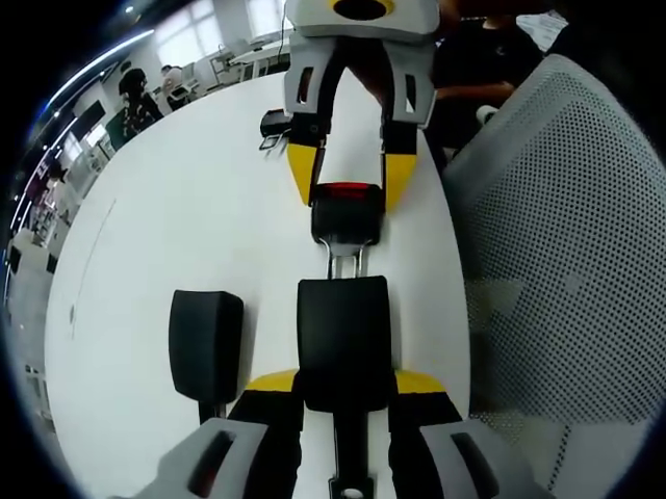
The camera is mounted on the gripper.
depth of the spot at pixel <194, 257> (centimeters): 16.9
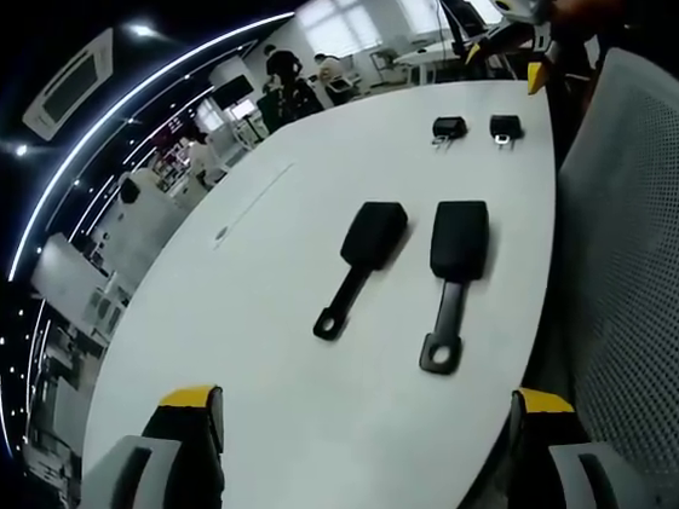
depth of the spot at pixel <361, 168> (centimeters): 40.1
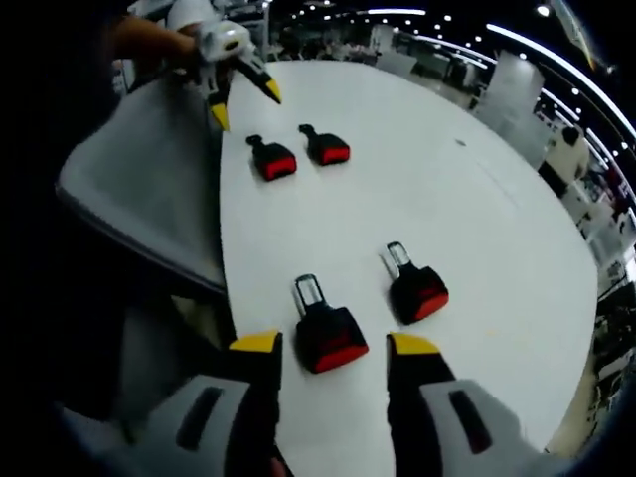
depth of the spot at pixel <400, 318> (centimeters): 18.9
